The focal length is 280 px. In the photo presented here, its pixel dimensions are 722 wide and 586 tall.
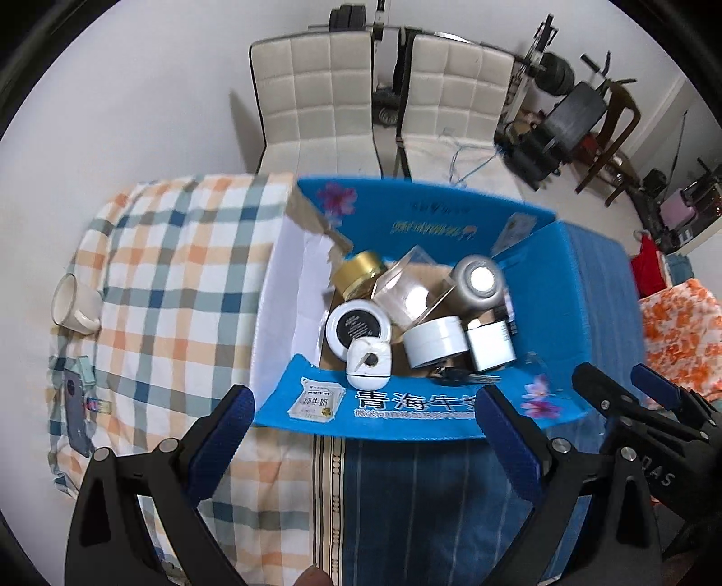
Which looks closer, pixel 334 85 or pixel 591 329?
pixel 591 329

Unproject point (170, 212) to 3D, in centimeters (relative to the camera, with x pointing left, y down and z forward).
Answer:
(33.2, -16.3, 37.3)

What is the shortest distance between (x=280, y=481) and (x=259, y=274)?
0.271 m

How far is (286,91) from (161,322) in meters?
0.823

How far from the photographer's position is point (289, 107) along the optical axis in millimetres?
743

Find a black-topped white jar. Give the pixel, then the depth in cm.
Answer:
(357,327), 30.7 cm

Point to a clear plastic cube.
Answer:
[406,289]

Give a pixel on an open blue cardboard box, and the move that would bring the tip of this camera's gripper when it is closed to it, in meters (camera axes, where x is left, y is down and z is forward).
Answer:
[564, 289], offset (-0.237, -0.055, 0.131)

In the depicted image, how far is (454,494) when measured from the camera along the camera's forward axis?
27.3cm

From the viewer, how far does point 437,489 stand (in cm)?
27.6

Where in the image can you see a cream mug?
[75,307]

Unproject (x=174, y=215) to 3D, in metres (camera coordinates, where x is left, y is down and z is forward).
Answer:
(0.322, -0.156, 0.374)

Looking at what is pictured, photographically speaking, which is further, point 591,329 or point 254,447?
point 591,329

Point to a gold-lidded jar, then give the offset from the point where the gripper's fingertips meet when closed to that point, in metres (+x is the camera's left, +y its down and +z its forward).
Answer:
(361,271), offset (0.001, -0.073, 0.169)

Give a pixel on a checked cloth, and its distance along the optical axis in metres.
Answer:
[181, 253], 0.360 metres

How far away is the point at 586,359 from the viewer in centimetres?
22.2

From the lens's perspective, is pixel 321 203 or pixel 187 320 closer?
pixel 321 203

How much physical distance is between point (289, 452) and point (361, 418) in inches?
5.14

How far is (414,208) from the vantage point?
30.0 centimetres

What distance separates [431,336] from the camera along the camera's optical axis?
0.279 m

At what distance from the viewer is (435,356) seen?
0.892 feet

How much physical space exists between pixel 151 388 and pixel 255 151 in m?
1.152

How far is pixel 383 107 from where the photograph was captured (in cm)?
137.7
